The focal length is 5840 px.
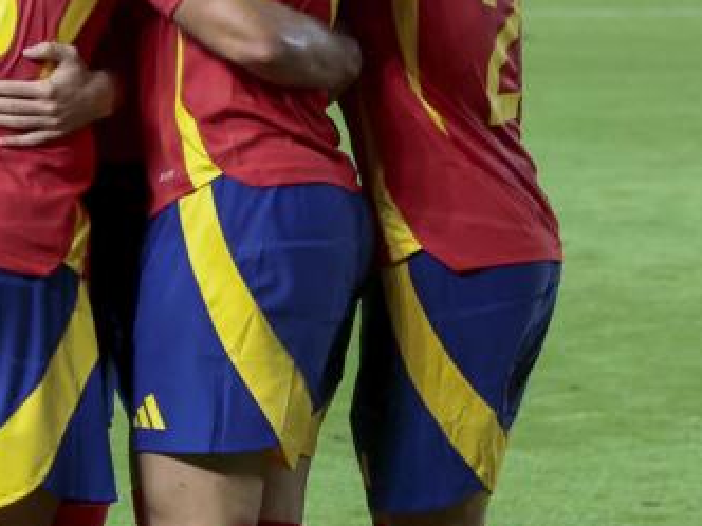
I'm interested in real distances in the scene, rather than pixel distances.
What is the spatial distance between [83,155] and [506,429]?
103cm

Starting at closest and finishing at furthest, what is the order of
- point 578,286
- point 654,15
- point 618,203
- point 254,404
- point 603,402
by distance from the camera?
1. point 254,404
2. point 603,402
3. point 578,286
4. point 618,203
5. point 654,15

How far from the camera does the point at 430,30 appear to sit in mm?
9306

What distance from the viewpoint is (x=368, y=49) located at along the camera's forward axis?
30.7ft

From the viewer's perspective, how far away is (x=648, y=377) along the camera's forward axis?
55.9 feet

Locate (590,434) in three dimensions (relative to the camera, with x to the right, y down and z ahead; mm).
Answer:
(637, 455, 15571)

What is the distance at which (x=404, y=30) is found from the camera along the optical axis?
9.30 meters

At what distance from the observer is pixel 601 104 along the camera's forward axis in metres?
30.9

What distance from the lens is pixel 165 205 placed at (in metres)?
8.79

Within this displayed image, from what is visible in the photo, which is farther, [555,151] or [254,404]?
[555,151]

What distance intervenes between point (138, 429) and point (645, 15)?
3299 cm

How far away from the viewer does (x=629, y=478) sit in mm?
14534

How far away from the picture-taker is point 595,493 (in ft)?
46.6

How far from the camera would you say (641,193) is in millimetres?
24405

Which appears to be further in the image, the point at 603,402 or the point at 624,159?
the point at 624,159

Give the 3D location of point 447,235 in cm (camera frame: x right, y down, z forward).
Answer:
(15, -4, 924)

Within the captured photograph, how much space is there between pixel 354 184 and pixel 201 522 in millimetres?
688

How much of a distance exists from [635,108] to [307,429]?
71.3 feet

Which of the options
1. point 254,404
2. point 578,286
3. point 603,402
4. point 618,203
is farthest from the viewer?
point 618,203

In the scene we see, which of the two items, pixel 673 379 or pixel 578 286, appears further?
pixel 578 286

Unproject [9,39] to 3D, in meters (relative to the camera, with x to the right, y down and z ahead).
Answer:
(-0.51, -0.33, 8.67)

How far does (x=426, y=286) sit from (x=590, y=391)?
24.4ft

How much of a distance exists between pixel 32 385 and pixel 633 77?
82.5ft
